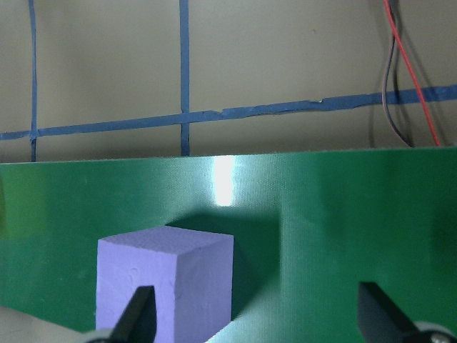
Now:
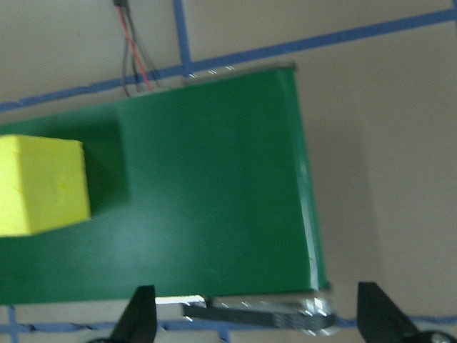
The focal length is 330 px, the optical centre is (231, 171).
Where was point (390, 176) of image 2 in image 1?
out of view
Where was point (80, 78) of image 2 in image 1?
[308, 90]
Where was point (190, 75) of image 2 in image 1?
out of view
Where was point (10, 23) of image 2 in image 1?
[220, 14]
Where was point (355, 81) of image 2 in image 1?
out of view
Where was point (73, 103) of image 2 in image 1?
[294, 122]
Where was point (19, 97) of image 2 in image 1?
[224, 107]
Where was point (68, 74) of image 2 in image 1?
[291, 84]
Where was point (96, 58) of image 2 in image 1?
[336, 65]
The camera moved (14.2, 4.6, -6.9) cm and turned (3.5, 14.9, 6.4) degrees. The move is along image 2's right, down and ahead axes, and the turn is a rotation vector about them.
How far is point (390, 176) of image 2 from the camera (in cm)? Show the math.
Match in image 1: out of view, so can't triangulate
Estimated depth ≈ 27.6 cm
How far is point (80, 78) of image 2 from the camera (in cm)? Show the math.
Match in image 1: (308, 90)
Lens distortion: small
Corrected for the turn = (308, 90) rotated by (-3.5, -14.9, -6.4) degrees = (213, 110)
Disparity in x = 213 - 80 = 133 px
Pixels from centre = 213 - 231 = -18 px
Depth = (focal length · move right - pixels from centre · move ahead) / disparity = (330 · 14.2 - (-18) · (-6.9)) / 133 = (4686 - 124.2) / 133 = 4561.8 / 133 = 34.3 cm
